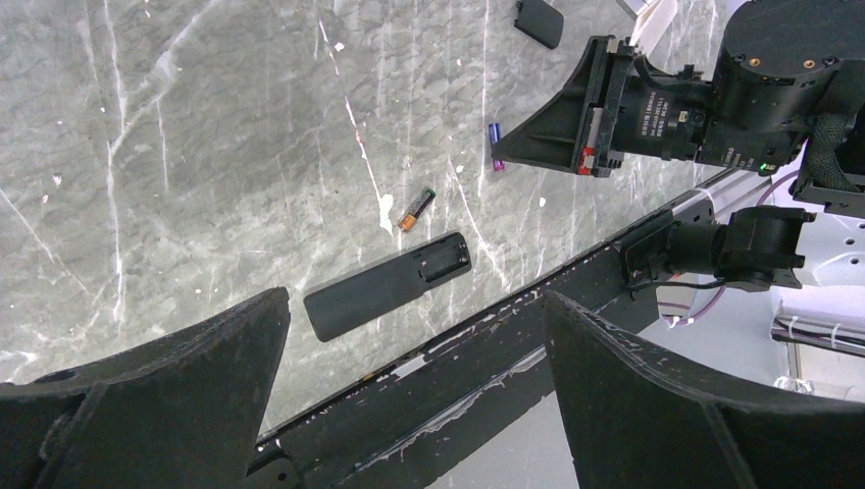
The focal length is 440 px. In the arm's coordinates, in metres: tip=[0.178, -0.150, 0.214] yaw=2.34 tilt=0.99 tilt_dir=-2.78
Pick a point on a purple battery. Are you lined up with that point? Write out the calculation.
Purple battery: pixel (494, 126)
Where the gripper would land if lowered straight down: (279, 266)
Gap right in the image ~ 0.192 m
Gap up in the image ~ 0.128 m
Image right, in the arm's axes = (cos(yaw), sin(yaw)) = (cos(2.34), sin(2.34)) = (-0.696, 0.718)
Image up, in the arm's axes = (-sin(yaw), cos(yaw)) = (-0.718, -0.696)
Move = gap right * image right + gap up * image up = 0.192 * (-0.696, 0.718) + 0.128 * (-0.718, -0.696) = (-0.226, 0.049) m
Goal = tip + move = (0.178, -0.150) + (-0.226, 0.049) = (-0.048, -0.101) m
Length of the move = sqrt((-0.226)**2 + 0.049**2) = 0.231 m
Lined up (within 0.02 m)? 0.231 >= 0.02, so no
